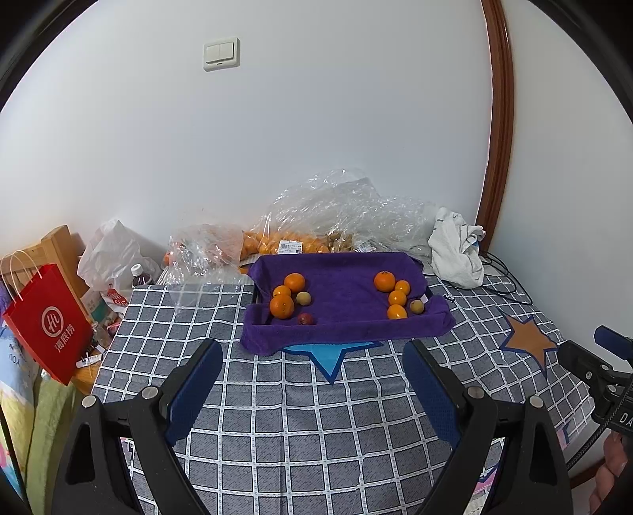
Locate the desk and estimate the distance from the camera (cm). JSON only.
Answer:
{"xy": [316, 415], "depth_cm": 26.8}

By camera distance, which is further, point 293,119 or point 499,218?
point 499,218

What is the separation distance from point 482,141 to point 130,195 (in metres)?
1.084

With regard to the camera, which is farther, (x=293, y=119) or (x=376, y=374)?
(x=293, y=119)

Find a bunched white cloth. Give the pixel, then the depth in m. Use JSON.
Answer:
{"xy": [455, 254], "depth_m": 0.470}

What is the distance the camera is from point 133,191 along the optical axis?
1.746 feet

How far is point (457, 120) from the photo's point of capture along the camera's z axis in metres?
0.505

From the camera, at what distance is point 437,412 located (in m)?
0.072

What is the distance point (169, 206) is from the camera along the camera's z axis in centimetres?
57.8

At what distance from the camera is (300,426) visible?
254 millimetres

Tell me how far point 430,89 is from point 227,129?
549mm

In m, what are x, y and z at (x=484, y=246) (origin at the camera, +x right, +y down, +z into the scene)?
(0.598, -0.100, 0.685)

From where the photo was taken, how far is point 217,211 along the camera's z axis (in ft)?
1.985

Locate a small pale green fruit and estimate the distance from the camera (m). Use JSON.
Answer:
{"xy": [303, 298], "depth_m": 0.428}

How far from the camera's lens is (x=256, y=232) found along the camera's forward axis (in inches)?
23.45

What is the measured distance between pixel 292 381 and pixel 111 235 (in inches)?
21.50

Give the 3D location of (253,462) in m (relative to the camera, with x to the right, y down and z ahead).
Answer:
(-0.068, 0.215, 0.212)

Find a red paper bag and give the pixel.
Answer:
[47, 321]

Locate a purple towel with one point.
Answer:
(339, 317)

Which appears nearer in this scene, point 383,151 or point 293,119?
point 293,119

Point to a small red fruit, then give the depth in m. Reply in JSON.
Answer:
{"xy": [304, 318], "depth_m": 0.385}

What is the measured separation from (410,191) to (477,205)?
0.279m

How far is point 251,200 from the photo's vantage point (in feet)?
1.969
